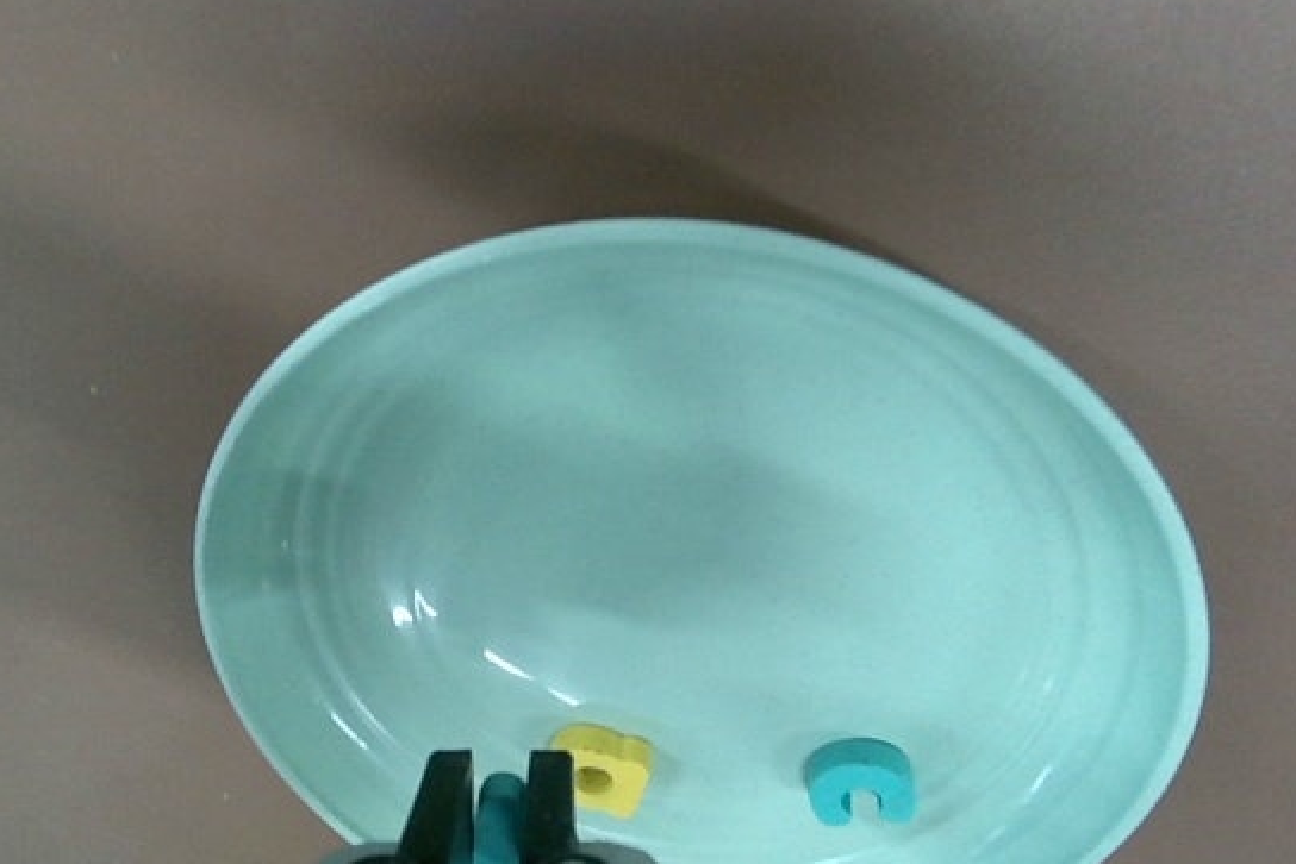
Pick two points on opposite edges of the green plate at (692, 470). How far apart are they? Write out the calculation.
Physical size ≈ 18.5 cm
Edge pixels: (213, 463), (1206, 671)
Size in the image = sqrt((1206 - 213)^2 + (671 - 463)^2) = 1015 px
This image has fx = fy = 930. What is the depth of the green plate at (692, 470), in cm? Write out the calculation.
Distance = focal length * physical size / size in the image = 930 * 18.5 / 1015 = 17.0 cm
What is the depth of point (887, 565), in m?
0.187
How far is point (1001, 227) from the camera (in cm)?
15.2
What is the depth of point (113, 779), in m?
0.284
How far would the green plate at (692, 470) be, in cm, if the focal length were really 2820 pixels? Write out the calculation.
Distance = focal length * physical size / size in the image = 2820 * 18.5 / 1015 = 51.4 cm
